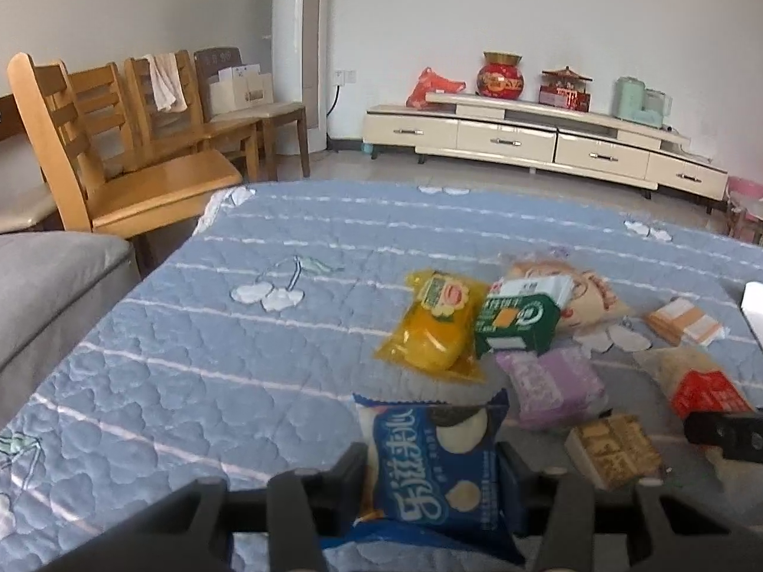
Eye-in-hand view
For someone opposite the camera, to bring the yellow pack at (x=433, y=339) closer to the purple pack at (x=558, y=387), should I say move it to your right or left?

Left

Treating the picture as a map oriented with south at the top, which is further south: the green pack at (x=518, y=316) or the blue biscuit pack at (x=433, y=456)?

The green pack

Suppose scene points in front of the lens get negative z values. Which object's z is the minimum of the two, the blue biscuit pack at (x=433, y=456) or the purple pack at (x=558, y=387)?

The purple pack

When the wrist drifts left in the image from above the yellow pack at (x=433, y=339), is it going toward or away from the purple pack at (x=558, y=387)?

Away from

